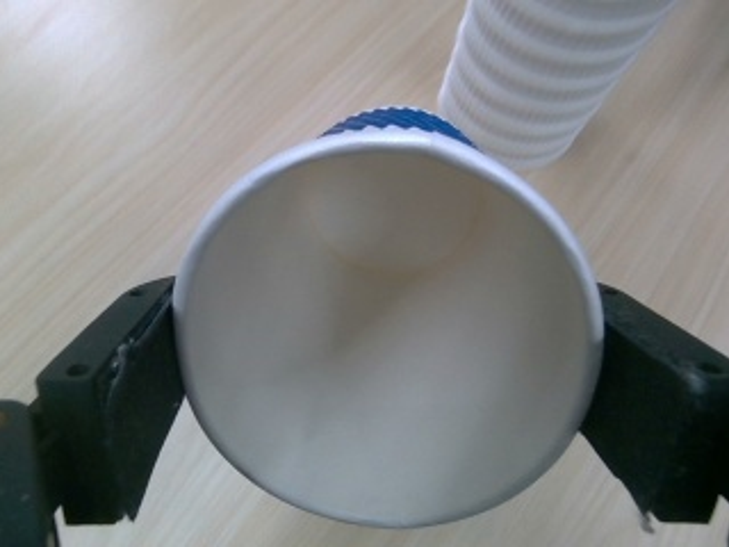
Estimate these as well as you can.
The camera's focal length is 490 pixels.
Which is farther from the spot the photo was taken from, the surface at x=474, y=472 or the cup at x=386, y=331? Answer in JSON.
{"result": "cup at x=386, y=331"}
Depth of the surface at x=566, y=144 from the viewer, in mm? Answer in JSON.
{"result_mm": 270}
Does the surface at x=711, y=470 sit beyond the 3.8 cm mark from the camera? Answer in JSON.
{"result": true}
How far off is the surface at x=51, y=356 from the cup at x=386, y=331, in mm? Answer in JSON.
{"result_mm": 176}
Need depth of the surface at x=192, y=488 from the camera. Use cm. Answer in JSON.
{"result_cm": 20.3}
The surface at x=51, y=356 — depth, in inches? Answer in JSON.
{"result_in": 8.5}
